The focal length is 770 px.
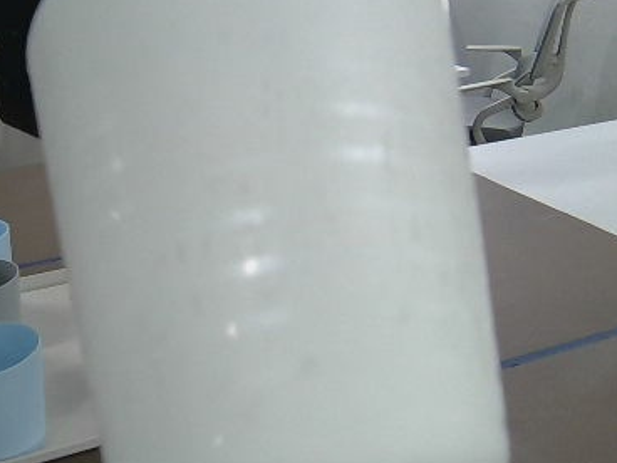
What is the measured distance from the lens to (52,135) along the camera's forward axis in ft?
0.48

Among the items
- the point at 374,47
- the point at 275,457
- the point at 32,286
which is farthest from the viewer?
the point at 32,286

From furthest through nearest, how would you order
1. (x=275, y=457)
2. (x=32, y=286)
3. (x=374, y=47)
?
1. (x=32, y=286)
2. (x=374, y=47)
3. (x=275, y=457)

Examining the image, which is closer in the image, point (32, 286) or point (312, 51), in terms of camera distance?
point (312, 51)

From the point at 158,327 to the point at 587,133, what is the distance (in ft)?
5.25

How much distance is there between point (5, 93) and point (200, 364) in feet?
0.66

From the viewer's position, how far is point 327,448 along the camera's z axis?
11.9 cm

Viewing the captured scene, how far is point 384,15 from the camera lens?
14.3 cm

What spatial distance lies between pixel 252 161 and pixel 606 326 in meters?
0.63

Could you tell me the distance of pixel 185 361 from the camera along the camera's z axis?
12.4 centimetres

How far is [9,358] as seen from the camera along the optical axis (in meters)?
0.54

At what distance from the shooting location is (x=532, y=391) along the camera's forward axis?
1.979 ft

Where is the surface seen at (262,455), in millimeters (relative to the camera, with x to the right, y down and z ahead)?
(-7, 35, 118)

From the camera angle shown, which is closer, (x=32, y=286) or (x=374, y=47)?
(x=374, y=47)

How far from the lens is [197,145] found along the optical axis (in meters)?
0.13

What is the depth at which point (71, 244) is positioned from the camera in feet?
0.46

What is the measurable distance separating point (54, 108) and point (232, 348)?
5.9 centimetres

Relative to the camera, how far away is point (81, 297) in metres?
0.14

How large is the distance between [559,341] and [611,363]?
46 mm

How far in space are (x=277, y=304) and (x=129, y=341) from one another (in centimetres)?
2.7

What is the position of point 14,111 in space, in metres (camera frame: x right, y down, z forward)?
(-0.112, -0.046, 0.290)

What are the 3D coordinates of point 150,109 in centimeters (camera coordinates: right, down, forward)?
(-2.7, -2.1, 13.1)

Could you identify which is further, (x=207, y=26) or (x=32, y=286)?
(x=32, y=286)
